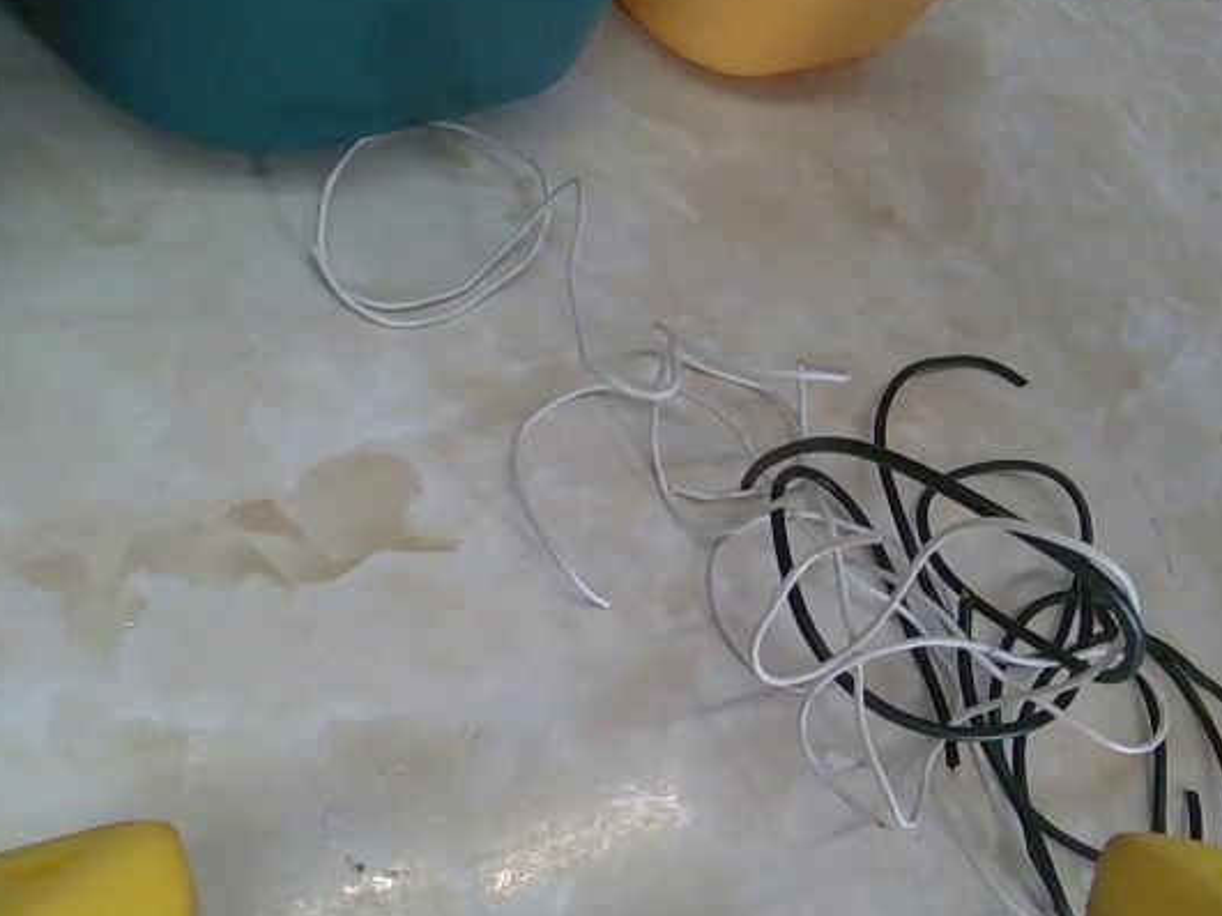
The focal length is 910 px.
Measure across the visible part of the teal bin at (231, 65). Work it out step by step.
Real size ≈ 11.6 cm
Opposite edges: (74, 69), (567, 69)
Size in the image = 567 - 74 = 493 px
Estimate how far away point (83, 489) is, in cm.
17.0
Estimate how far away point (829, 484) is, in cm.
24.6
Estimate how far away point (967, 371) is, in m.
0.298
